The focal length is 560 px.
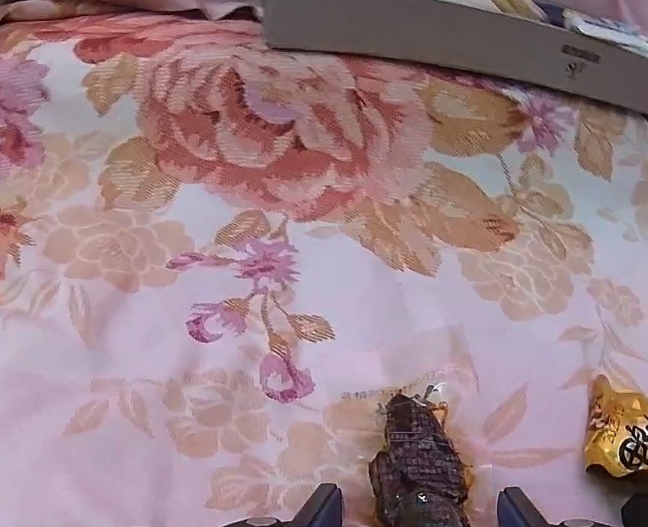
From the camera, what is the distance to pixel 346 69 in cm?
26.9

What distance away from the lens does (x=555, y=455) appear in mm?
173

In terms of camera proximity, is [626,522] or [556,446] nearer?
[626,522]

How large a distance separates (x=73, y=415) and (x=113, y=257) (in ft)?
0.26

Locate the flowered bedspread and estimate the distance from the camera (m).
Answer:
[129,267], 0.221 m

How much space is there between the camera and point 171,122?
0.855 ft

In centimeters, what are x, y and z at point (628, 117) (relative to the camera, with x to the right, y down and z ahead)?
(17.6, -9.5, 29.5)

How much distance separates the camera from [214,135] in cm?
26.5

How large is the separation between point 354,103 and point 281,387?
151mm

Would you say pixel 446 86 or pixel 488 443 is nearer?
pixel 488 443

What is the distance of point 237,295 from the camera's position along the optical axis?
0.716 feet

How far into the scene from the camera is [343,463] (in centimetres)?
16.7

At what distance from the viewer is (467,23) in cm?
25.8

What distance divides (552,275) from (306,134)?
13.7cm

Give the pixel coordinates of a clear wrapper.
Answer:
(421, 512)

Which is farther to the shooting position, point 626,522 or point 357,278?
point 357,278

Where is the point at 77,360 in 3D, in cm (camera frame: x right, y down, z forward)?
(-8.5, 2.9, 17.9)

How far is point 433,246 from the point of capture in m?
0.25

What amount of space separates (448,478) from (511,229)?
0.552ft
